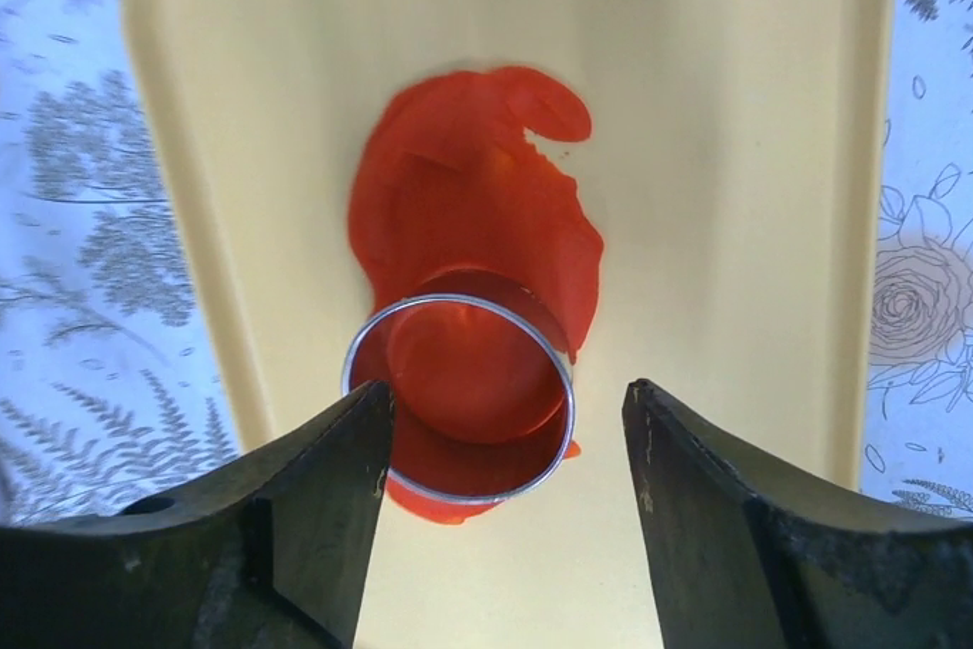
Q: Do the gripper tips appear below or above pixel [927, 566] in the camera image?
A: The gripper tips appear above pixel [927, 566] in the camera image.
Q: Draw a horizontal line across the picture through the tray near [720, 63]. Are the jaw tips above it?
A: No.
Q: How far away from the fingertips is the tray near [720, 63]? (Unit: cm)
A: I estimate 11.6 centimeters.
